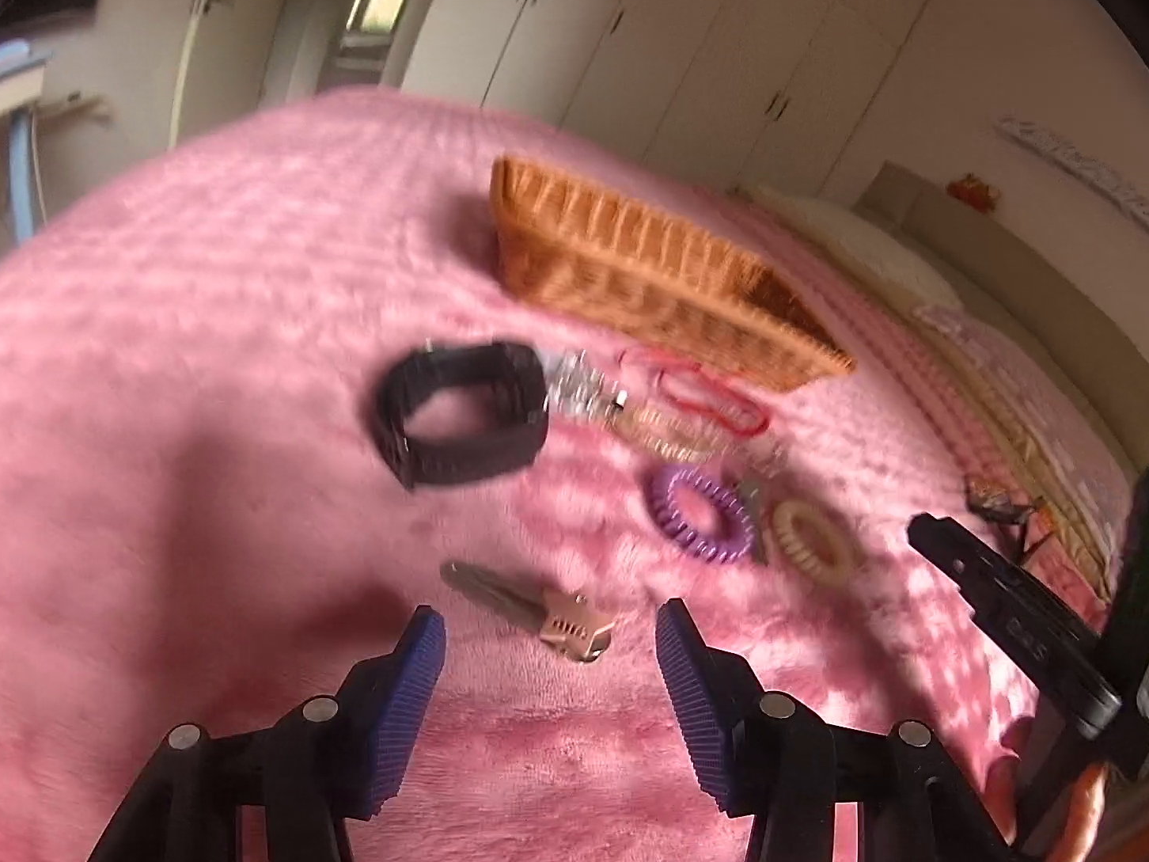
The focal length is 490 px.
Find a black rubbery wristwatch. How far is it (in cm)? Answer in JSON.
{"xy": [512, 367], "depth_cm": 17.7}
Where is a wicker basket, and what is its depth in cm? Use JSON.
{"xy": [582, 249], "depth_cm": 23.2}
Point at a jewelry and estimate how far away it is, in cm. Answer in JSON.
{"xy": [714, 549], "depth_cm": 19.4}
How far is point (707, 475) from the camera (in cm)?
23.6
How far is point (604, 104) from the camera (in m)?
1.612
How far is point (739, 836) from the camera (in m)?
0.121
